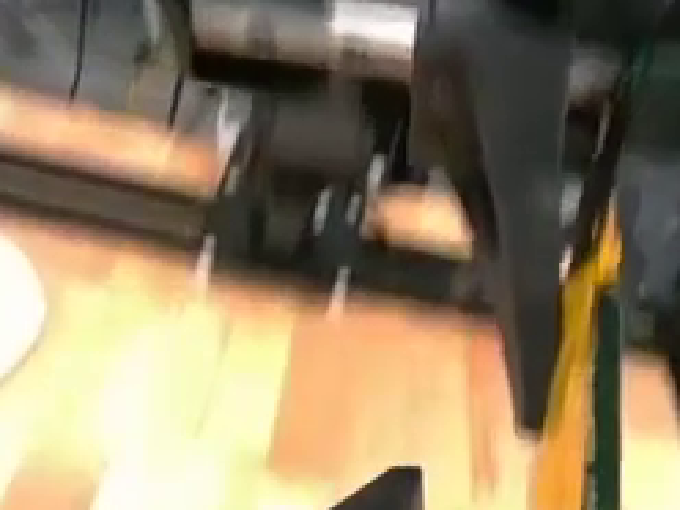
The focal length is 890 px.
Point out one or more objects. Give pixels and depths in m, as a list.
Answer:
- sachet [574, 464]: 0.146 m

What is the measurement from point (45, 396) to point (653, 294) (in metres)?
0.512

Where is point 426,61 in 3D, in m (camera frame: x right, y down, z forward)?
(0.018, -0.039, 0.186)

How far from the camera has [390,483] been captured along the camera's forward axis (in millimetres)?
95

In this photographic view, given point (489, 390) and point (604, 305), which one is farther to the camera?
point (489, 390)

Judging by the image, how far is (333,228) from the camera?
0.767 m

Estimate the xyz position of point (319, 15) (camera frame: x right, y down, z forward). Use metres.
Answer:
(-0.003, -0.051, 0.202)

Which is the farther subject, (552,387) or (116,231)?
(116,231)

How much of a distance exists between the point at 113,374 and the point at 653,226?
0.505 m

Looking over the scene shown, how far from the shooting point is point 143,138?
85.8cm

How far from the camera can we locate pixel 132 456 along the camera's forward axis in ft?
1.884

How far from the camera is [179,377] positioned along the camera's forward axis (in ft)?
2.091

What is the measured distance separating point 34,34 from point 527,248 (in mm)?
2602

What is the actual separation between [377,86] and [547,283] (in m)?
0.067

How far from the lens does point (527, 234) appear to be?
17.9 cm

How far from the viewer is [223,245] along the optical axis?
743 millimetres

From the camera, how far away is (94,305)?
68.0 cm

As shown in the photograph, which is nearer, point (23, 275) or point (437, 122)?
point (437, 122)
